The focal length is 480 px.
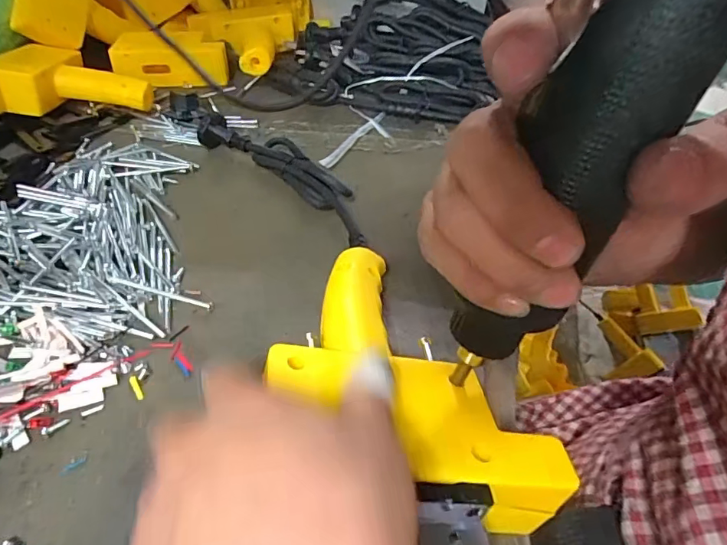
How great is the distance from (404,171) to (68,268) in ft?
0.898

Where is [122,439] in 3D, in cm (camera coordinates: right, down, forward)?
(-12.5, 8.6, 23.7)

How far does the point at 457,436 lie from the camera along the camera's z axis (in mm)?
204

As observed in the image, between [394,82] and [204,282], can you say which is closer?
[204,282]

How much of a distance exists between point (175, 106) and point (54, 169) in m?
0.136

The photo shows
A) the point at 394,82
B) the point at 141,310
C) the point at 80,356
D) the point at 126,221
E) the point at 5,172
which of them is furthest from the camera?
the point at 394,82

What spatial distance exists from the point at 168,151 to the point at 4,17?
0.807ft

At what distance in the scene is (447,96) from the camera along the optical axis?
49.7 cm

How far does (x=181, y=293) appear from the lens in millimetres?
304

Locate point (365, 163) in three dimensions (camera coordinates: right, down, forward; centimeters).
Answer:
(0.0, -9.7, 42.2)

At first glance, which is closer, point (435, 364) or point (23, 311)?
point (435, 364)

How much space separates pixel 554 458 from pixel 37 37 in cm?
59.4

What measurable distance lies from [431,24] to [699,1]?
0.507m

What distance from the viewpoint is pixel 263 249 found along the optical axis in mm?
347

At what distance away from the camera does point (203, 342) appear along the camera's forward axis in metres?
0.281

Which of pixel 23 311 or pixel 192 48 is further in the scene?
pixel 192 48

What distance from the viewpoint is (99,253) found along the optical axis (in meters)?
0.314

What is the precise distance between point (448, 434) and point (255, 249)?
20.2 centimetres

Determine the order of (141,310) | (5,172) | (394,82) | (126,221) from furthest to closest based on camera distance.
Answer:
(394,82) → (5,172) → (126,221) → (141,310)

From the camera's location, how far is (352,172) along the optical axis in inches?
16.11

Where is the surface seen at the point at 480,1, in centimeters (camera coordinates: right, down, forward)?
(13.8, -32.7, 58.5)

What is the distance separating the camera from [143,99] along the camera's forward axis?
1.495ft

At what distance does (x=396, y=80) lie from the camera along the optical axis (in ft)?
1.637
